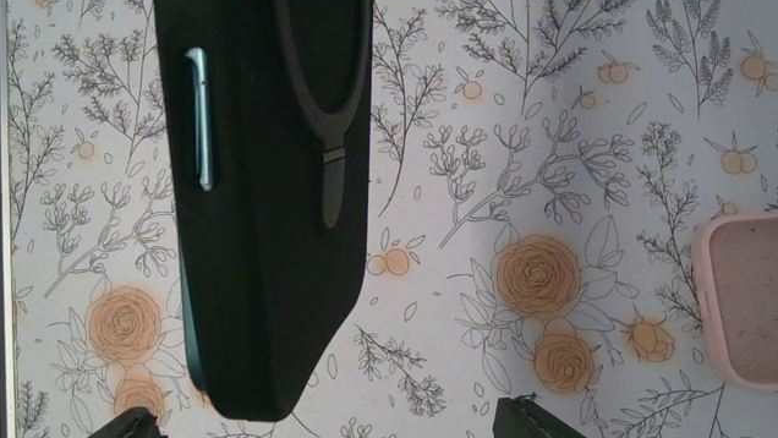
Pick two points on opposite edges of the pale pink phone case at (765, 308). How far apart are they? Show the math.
True span ≈ 7.6 cm
Opposite edges: (765, 213), (765, 389)
Span in the image = 389 - 213 = 176 px
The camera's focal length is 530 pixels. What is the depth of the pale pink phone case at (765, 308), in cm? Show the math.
Depth = focal length · true span / span in the image = 530 · 7.6 / 176 = 22.9 cm
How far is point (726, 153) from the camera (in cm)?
24.3
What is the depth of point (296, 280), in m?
0.092
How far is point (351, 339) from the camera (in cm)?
25.1
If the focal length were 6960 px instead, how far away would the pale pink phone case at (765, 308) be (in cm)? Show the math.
Depth = focal length · true span / span in the image = 6960 · 7.6 / 176 = 300.5 cm
